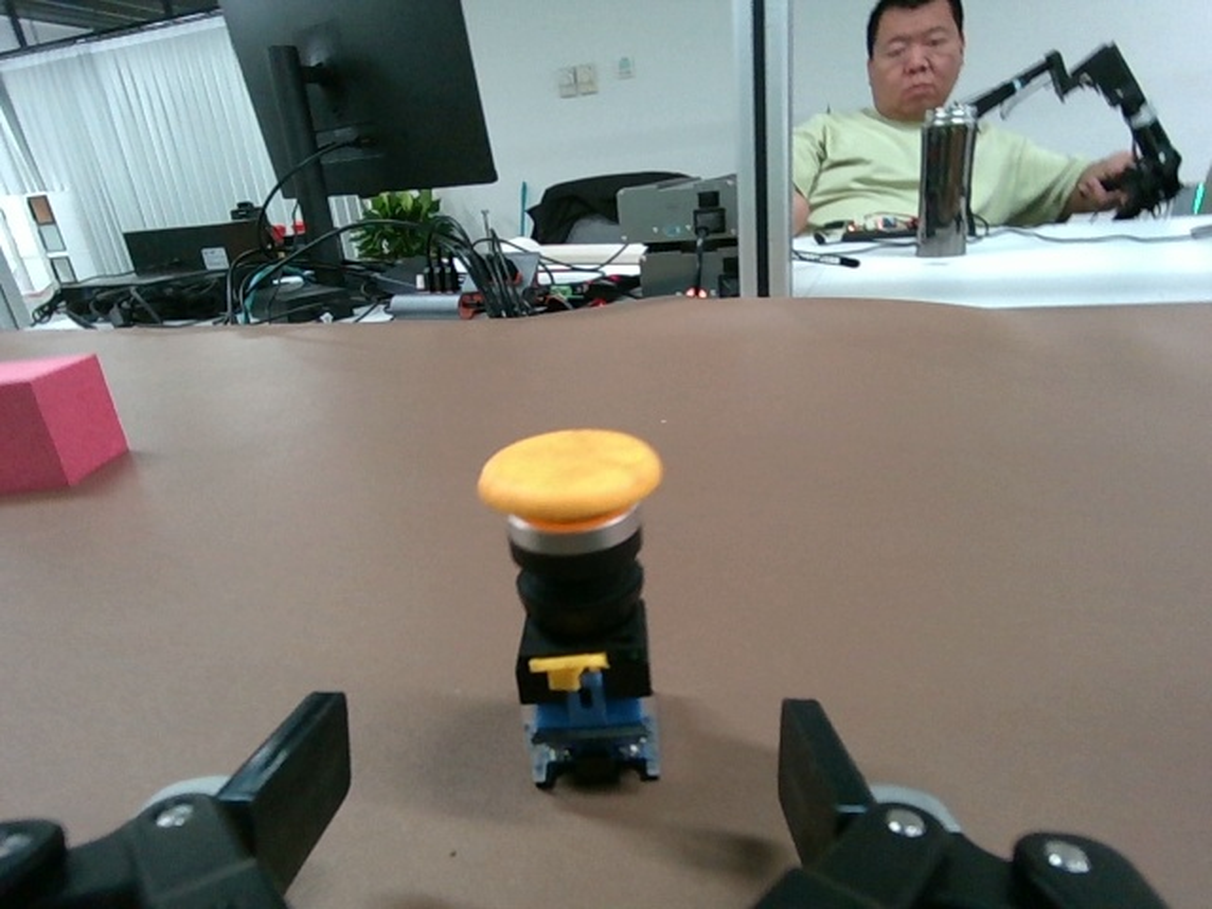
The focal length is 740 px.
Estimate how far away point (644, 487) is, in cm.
14.1
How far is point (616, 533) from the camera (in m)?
0.143
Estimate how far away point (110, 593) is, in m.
0.271
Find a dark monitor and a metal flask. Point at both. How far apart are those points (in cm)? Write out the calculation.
Dark monitor: pixel (360, 95), depth: about 96.1 cm
Metal flask: pixel (947, 180), depth: about 89.6 cm
Difference across the image: about 75.7 cm
Depth difference = 96.1 - 89.6 = 6.5 cm
Distance = sqrt(difference across the image^2 + depth difference^2) = sqrt(75.7^2 + 6.5^2) = 76.0 cm
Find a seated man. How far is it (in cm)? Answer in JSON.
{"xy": [862, 175], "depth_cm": 140.7}
